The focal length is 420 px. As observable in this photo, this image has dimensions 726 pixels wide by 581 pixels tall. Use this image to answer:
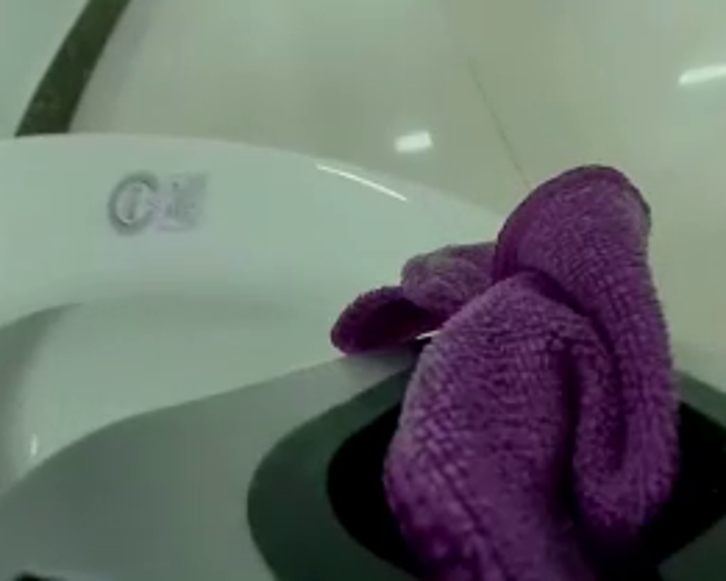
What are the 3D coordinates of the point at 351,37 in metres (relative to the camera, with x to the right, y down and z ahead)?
(-0.060, -0.545, 0.853)

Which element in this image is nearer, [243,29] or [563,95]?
[563,95]

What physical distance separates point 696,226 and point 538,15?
2.072 feet

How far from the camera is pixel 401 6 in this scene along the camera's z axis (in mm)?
866

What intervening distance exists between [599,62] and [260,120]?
27.97 inches

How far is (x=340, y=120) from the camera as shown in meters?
0.762

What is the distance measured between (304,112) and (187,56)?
0.394 meters

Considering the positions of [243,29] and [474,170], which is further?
[243,29]

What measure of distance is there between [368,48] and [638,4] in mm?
715

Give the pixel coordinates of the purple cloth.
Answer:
[535,446]

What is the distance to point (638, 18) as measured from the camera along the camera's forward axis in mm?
706

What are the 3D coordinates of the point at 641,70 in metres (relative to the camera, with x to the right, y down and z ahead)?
(0.562, -0.434, 0.653)

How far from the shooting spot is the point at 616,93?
2.127 feet

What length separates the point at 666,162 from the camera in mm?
577

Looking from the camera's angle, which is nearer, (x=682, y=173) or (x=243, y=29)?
(x=682, y=173)

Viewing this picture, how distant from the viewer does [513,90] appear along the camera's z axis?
0.703 meters

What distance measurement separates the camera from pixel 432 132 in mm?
710

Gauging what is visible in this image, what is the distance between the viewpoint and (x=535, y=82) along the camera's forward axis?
0.700m
